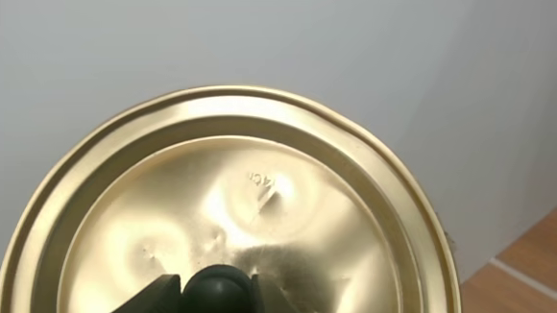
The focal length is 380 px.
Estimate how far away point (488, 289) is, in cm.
62.4
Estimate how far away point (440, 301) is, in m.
0.14
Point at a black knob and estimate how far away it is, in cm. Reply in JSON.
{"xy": [216, 298], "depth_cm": 12.0}
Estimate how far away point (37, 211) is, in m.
0.14
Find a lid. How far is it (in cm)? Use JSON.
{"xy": [254, 180], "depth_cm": 15.2}
